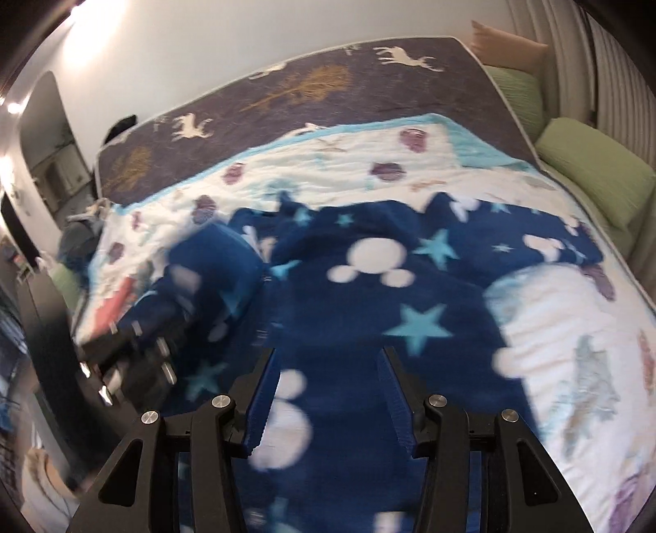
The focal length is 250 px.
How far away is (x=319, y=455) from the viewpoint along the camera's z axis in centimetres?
15.4

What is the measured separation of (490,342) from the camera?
17.8 centimetres

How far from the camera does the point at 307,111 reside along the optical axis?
72.9 centimetres

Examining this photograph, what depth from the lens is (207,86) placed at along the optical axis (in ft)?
2.677

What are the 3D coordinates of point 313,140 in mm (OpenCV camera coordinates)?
(-47, -441, 666)

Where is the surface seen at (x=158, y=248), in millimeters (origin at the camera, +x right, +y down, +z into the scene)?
(-554, -127, 678)

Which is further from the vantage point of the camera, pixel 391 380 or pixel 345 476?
pixel 345 476

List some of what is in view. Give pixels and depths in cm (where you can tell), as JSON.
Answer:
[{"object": "white quilt", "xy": [573, 349]}, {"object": "sleeve", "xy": [205, 267]}, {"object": "dark mattress cover", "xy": [328, 90], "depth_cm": 71.9}, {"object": "dark blue fleece jacket", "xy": [368, 308], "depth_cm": 24.3}]

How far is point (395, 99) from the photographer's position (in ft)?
2.194

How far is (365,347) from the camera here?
0.699 feet

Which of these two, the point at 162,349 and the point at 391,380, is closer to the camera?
the point at 391,380

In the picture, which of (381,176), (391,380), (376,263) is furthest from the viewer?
(381,176)

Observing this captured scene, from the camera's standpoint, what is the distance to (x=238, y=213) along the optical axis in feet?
1.288

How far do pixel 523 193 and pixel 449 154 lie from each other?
0.289 metres

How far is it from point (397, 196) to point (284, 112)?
638mm

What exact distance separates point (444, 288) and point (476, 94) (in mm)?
912

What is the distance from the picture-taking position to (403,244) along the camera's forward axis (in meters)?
0.288

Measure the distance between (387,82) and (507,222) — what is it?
0.749 m
